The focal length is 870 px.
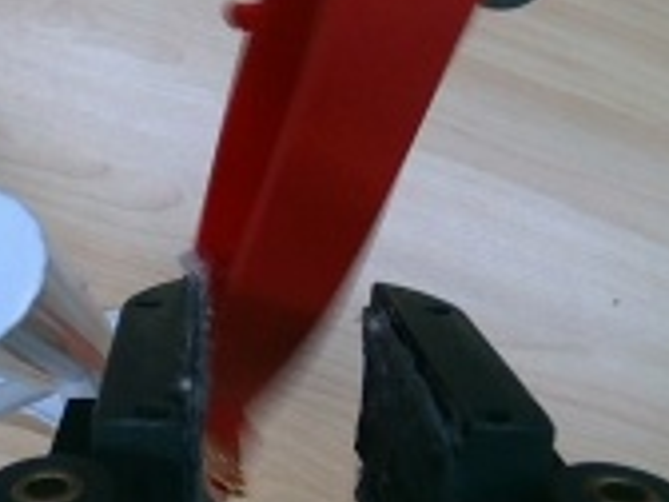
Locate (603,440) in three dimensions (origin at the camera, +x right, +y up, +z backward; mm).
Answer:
(107, -77, -362)

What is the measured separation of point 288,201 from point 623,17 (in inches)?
13.77

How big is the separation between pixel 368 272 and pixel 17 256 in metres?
0.279

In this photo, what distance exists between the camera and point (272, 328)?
0.330 feet

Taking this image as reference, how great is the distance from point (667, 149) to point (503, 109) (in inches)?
2.80

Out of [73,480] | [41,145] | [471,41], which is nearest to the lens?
[73,480]

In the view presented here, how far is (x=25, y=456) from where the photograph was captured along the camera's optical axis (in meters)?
0.327

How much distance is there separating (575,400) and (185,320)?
299 mm

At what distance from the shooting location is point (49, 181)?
35.4 centimetres

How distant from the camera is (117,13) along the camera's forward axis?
1.219ft

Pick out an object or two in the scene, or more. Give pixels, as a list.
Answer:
- red strip (344, 89)

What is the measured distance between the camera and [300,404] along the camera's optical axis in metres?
0.347

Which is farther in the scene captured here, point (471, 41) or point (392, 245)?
point (471, 41)

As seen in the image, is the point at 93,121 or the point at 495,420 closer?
the point at 495,420

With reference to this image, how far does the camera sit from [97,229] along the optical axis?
35.3 cm

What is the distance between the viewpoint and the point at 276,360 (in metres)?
0.105

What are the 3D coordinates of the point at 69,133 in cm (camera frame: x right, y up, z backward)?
(-11.2, 5.0, -35.9)

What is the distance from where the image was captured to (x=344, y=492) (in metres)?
0.342
